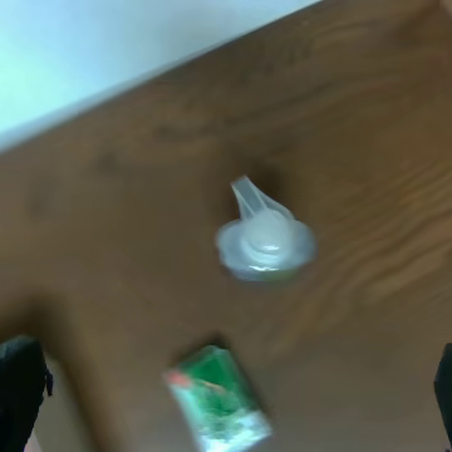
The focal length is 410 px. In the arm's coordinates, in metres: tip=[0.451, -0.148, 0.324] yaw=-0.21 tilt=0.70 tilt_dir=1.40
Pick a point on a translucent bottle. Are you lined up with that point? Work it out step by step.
Translucent bottle: pixel (265, 242)
Going straight down, the gripper lands at: (245, 346)
Error right in the image ≈ 0.014 m
Error up in the image ≈ 0.072 m
Image right, in the arm's axes = (cos(yaw), sin(yaw)) = (cos(-0.21), sin(-0.21)) = (0.978, -0.208)
Image up, in the arm's axes = (-sin(yaw), cos(yaw)) = (0.208, 0.978)
Move = error right × image right + error up × image up = 0.014 × (0.978, -0.208) + 0.072 × (0.208, 0.978) = (0.029, 0.068) m
New position = tip + move = (0.451, -0.148) + (0.029, 0.068) = (0.480, -0.080) m
Distance to move = √(0.029² + 0.068²) = 0.074 m
Lined up (within 0.02 m)? 0.074 ≥ 0.02, so no
